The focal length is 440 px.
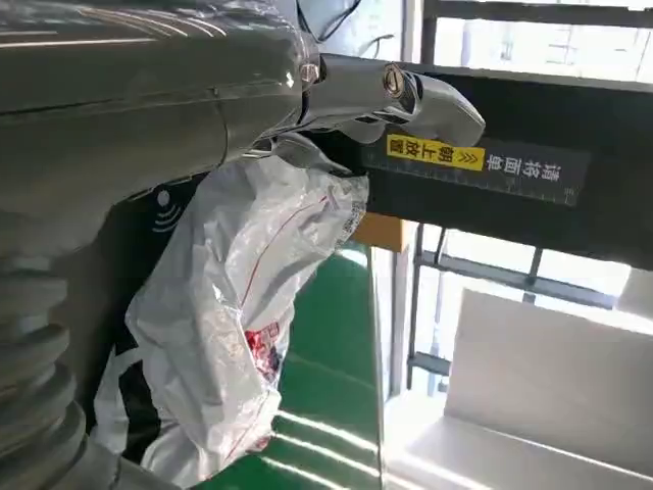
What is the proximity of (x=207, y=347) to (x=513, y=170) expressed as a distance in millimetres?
273

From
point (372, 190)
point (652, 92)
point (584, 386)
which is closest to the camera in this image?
point (652, 92)

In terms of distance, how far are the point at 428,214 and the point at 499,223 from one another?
0.07 metres

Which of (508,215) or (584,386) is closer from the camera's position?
(508,215)

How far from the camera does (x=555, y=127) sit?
32.3 cm

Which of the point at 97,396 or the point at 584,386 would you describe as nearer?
the point at 97,396

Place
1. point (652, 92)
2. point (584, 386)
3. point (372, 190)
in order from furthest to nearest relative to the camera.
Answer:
point (584, 386) > point (372, 190) > point (652, 92)

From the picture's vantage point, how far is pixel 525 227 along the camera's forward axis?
0.36 m

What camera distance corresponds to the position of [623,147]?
0.30 meters

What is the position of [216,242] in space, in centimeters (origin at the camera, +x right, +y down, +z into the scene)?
(-7.0, -0.2, 29.5)

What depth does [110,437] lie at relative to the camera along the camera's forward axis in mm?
319

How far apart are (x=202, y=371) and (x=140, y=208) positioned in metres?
0.12

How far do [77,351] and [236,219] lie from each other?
0.425 feet

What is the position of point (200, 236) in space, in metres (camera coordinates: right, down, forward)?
(-0.080, -0.006, 0.293)

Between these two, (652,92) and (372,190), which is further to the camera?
(372,190)

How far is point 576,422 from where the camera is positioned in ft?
7.83

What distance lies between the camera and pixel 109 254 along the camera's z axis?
0.30 m

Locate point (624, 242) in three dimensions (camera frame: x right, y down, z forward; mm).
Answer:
(241, -2, 327)

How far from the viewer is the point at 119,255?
1.017 feet

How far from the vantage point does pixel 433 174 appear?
1.285ft

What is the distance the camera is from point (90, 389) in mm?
309

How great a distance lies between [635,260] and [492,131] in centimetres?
15.8

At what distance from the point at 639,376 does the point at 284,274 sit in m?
2.51
